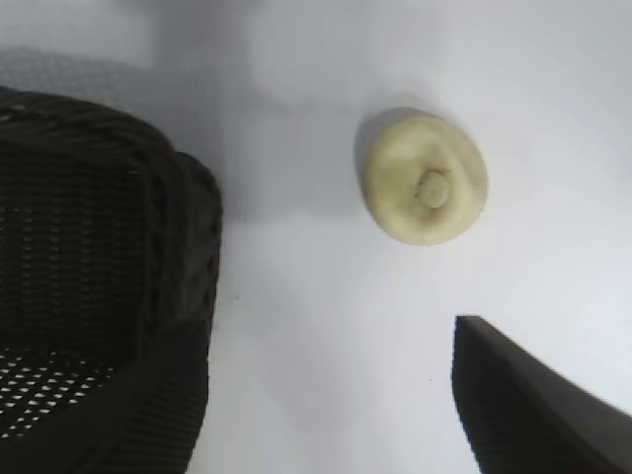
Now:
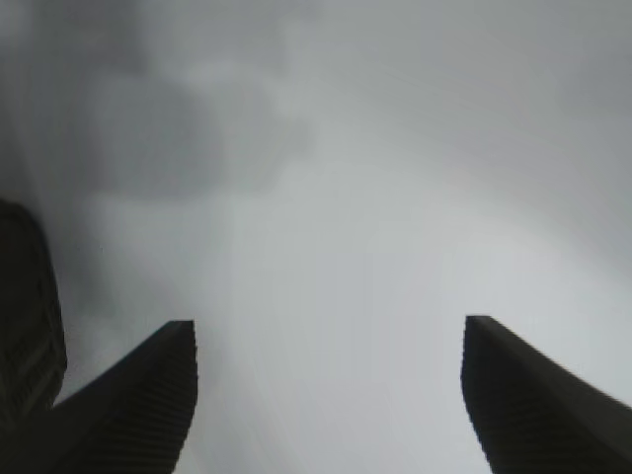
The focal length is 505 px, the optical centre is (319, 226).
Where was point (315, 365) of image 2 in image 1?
hidden
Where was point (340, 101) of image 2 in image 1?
[602, 90]
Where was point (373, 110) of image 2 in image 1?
out of view
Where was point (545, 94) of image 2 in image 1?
out of view
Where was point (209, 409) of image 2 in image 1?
[365, 414]
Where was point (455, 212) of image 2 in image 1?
out of view
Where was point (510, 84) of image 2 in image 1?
out of view
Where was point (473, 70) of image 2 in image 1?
out of view
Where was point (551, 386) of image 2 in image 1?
on the gripper
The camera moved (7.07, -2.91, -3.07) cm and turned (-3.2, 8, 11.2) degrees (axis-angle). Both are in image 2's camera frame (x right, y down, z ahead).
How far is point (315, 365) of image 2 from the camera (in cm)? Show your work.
In image 1: hidden, so can't triangulate
Depth ≈ 30.4 cm
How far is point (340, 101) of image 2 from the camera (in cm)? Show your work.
In image 1: (602, 90)
Lens distortion: small
Without the rotation = (602, 90) rotated by (3.2, -8, -11.2) degrees = (488, 25)
Parallax in x = 488 − 340 = 148 px
Pixels from centre = 488 − 319 = 169 px
Depth = (focal length × move right − pixels from centre × move ahead) / parallax = (505 × 7.07 − 169 × (-3.07)) / 148 = (3570.35 − (-518.83)) / 148 = 4089.18 / 148 = 27.6 cm
